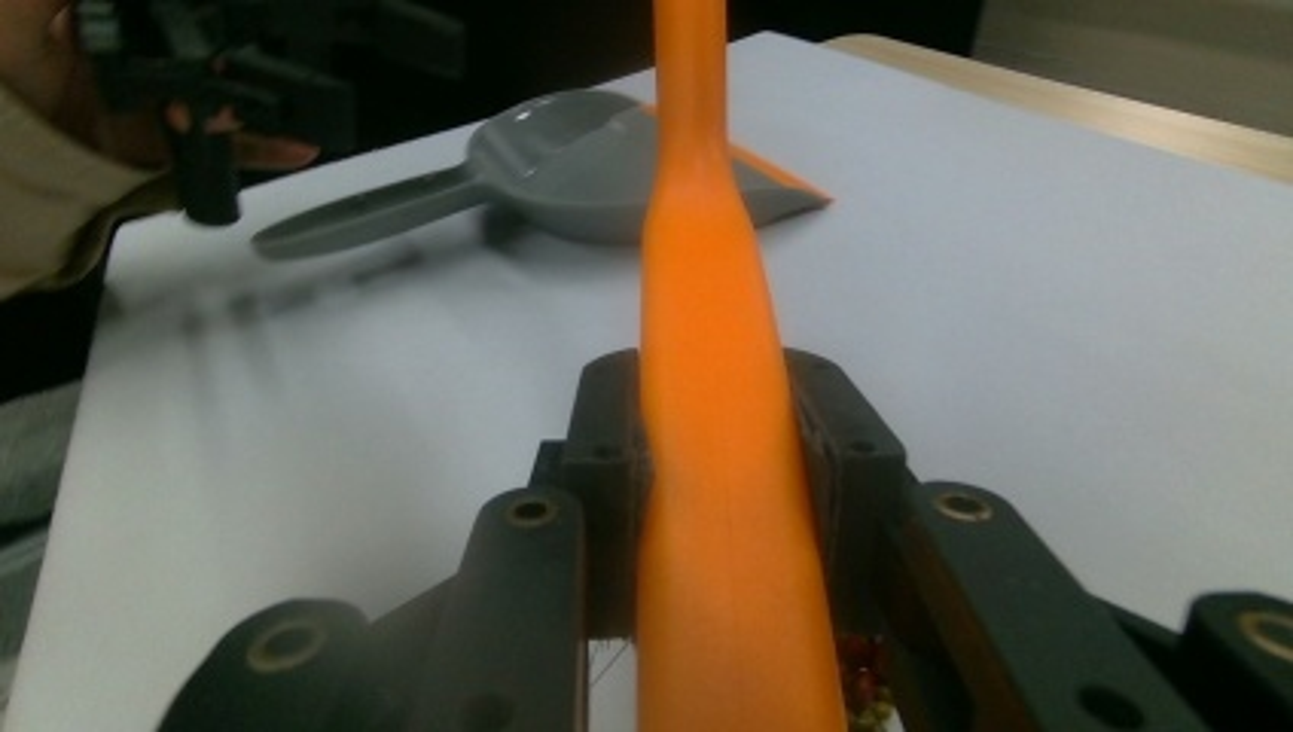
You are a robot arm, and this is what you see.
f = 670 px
The longest measurement of the handle @ (373, 215) is around 0.101 meters.
The z-distance from the camera to the handle @ (373, 215) is 0.294 meters.
In this image, the depth of the orange brush @ (739, 672) is roughly 0.064 meters.
